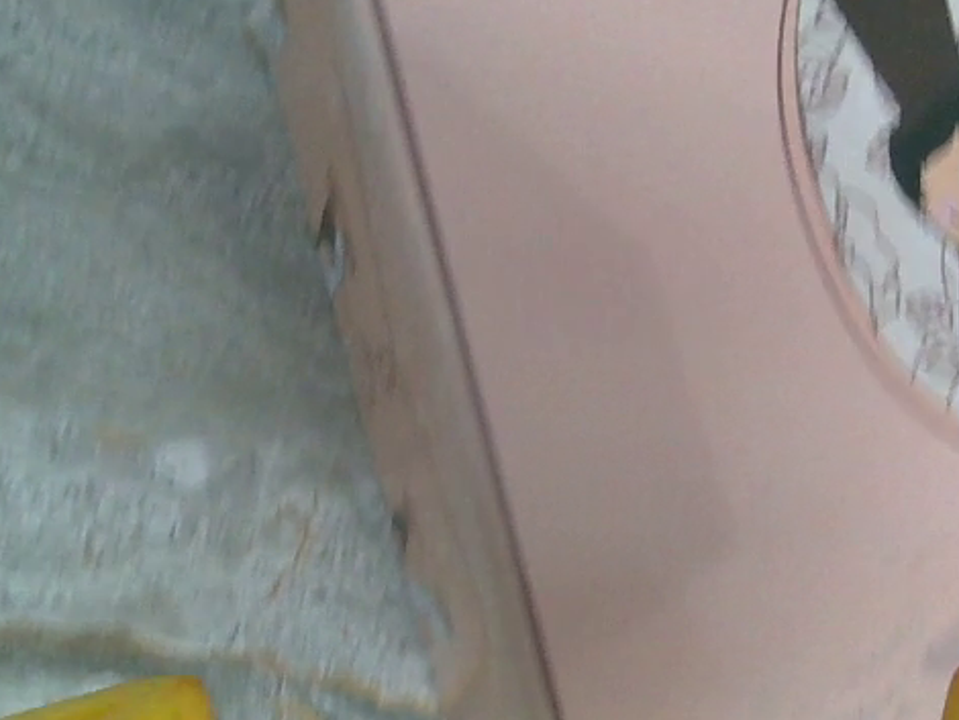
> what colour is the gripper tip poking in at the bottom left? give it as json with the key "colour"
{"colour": "yellow"}
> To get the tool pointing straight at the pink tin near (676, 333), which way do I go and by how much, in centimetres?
Adjust 1.6 centimeters to the right and 3.2 centimeters up.
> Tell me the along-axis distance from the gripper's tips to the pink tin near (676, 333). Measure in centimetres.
4.1 centimeters forward.
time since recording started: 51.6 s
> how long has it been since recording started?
51.6 s
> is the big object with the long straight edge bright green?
no, it's pale pink
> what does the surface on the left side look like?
greyish, worn and streaky
